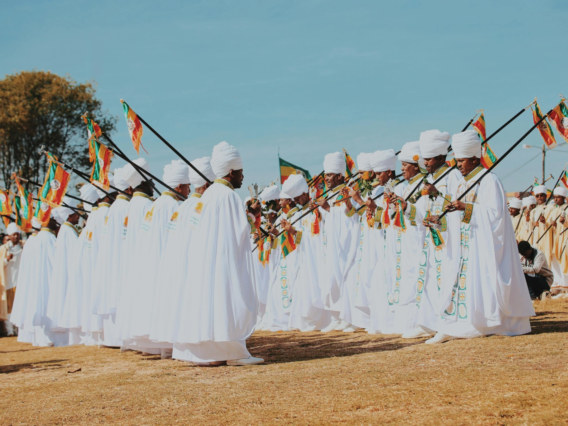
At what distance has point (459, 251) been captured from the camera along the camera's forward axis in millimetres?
7353

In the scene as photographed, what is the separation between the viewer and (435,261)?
305 inches

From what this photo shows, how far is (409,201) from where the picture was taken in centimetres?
823

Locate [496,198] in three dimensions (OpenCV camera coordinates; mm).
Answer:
(2489, -175, 7125)

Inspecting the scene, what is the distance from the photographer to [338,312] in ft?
33.6

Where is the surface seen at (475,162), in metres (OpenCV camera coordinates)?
(2.37, -0.62, 7.53)

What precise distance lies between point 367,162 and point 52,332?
282 inches

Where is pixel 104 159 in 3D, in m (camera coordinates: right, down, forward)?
(-2.67, -0.80, 9.14)

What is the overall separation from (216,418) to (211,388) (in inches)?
39.9

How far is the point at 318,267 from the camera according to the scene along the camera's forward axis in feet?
35.1

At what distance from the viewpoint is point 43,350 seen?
35.2ft

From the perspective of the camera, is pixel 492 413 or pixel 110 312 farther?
pixel 110 312

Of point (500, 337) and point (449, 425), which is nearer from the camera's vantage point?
point (449, 425)

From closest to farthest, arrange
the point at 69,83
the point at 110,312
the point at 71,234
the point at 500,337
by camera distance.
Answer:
the point at 500,337 < the point at 110,312 < the point at 71,234 < the point at 69,83

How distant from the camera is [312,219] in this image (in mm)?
11119

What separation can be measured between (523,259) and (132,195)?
793 centimetres

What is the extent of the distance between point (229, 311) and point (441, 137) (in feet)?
12.2

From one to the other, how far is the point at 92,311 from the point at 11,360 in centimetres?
143

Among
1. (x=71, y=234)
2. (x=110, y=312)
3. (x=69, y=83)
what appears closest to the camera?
(x=110, y=312)

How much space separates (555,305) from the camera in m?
11.7

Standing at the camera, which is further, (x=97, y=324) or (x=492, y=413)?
(x=97, y=324)

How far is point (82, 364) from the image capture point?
7788 mm

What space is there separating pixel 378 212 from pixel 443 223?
1.36 meters
